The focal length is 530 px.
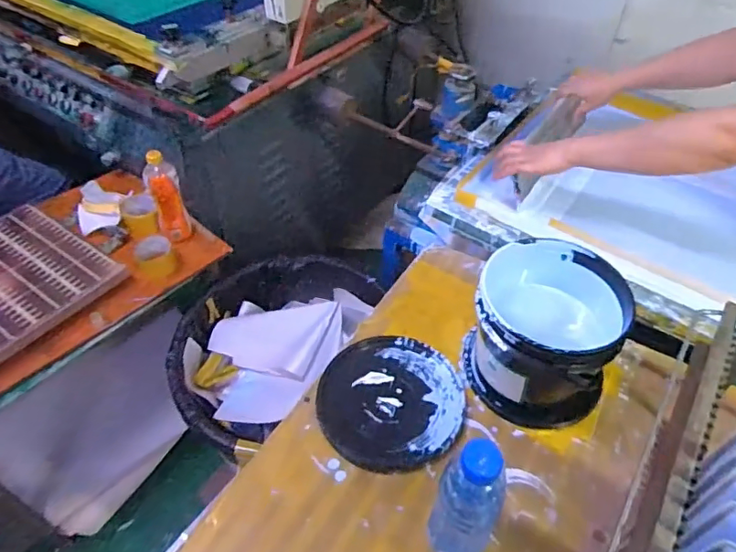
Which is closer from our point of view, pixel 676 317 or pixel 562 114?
pixel 676 317

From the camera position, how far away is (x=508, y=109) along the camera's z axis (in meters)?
1.249

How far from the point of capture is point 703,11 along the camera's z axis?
5.112ft

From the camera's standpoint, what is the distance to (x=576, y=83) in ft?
4.168

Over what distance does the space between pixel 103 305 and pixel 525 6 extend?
1750mm

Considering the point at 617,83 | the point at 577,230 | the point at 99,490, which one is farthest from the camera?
the point at 99,490

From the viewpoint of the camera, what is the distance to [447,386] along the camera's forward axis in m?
0.812

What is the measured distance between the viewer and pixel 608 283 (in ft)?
2.361

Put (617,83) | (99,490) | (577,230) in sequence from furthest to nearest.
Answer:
(99,490)
(617,83)
(577,230)

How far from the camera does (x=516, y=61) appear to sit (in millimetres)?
2041

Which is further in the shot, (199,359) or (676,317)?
(199,359)

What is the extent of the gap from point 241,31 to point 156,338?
0.885 meters

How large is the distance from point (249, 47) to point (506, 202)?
698 mm

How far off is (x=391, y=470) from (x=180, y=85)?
3.030 feet

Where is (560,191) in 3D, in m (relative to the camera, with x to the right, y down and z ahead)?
(0.428, -0.189, 1.135)

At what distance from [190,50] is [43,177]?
100.2cm

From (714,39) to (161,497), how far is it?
173.0cm

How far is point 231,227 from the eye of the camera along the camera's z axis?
59.99 inches

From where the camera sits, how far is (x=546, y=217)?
108.5 cm

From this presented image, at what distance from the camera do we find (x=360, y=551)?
658 millimetres

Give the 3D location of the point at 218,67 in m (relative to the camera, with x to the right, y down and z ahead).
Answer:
(-0.345, -0.489, 1.227)

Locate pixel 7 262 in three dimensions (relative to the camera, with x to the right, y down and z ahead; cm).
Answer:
(-76.1, -3.2, 118.0)
